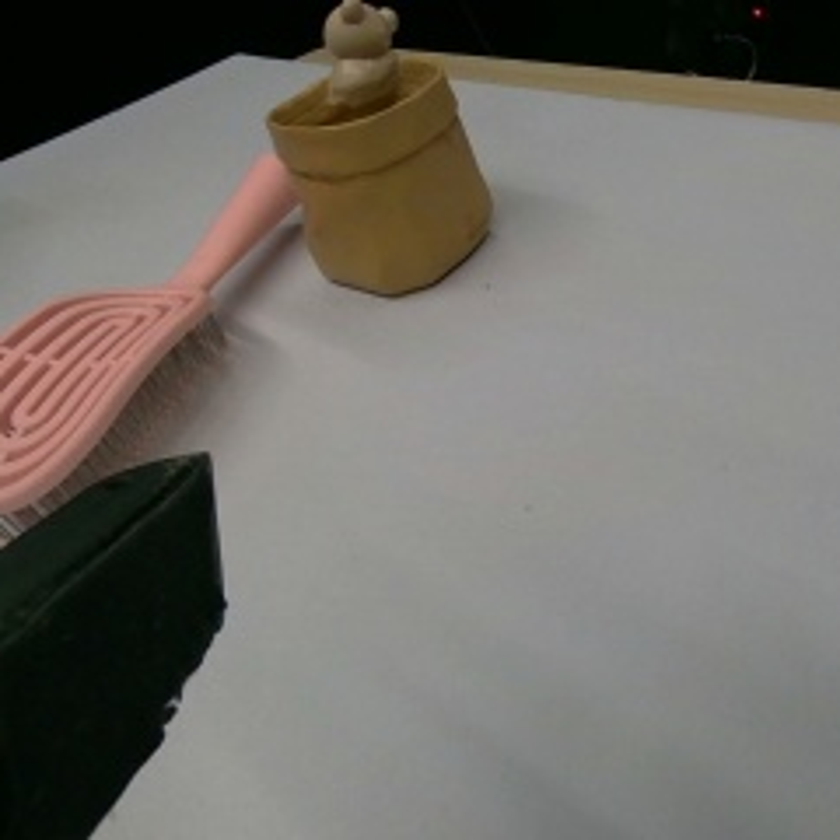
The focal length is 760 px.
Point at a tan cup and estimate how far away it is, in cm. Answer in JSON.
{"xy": [383, 166], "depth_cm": 29.3}
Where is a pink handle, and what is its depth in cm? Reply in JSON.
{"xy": [264, 201], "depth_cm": 36.0}
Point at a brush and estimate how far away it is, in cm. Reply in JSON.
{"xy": [47, 414], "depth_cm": 25.1}
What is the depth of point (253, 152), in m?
0.490
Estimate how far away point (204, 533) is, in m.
0.081
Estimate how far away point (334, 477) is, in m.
0.256
